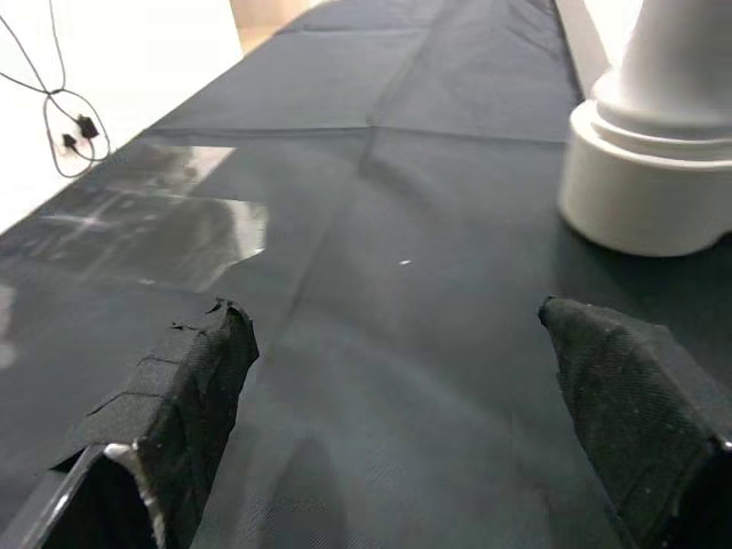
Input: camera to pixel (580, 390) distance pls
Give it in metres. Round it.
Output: 0.09 m
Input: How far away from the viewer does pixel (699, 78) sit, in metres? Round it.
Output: 0.14 m
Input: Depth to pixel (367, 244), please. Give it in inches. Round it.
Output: 8 in
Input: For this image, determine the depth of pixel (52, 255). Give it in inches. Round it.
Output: 9 in
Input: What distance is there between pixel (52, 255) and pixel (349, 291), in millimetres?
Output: 151 mm
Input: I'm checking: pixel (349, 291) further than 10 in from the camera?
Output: no
